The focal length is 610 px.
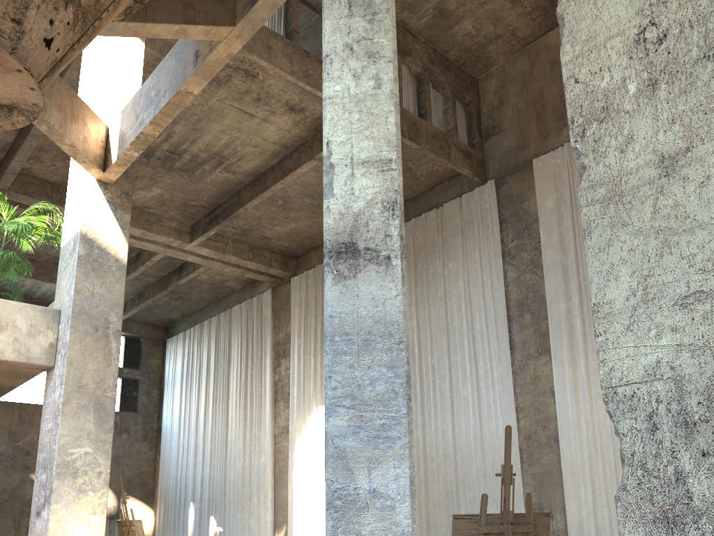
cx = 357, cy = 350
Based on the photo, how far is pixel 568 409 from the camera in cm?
1141

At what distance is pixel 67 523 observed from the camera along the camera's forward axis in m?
6.70

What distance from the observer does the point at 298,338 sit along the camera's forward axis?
18.3 m

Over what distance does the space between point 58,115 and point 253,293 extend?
46.9ft

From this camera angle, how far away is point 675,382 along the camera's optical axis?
6.88 feet

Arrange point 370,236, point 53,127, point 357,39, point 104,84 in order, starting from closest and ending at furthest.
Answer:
point 370,236
point 357,39
point 53,127
point 104,84

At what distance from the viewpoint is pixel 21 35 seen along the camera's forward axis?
9.71 feet

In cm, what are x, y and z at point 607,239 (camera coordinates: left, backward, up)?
(-97, -237, 43)

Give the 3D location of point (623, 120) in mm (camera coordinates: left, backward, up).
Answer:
(-1041, -2399, 902)

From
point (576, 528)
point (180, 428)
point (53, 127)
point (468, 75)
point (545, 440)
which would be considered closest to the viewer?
point (53, 127)

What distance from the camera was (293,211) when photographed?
16.3 m

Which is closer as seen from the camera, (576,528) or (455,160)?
(576,528)

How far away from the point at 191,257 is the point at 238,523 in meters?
8.34

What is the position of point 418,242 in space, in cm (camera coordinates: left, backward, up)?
(-152, -1509, 267)

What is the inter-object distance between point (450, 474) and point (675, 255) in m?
11.6

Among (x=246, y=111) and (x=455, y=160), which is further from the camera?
(x=455, y=160)

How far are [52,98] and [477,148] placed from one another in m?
9.79

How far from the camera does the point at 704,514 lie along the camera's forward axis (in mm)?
1967

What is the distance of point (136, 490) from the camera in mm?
23979

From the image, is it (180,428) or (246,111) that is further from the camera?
(180,428)

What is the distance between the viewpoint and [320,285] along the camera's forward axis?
703 inches

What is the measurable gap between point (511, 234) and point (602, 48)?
36.2ft

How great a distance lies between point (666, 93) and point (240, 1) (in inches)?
170
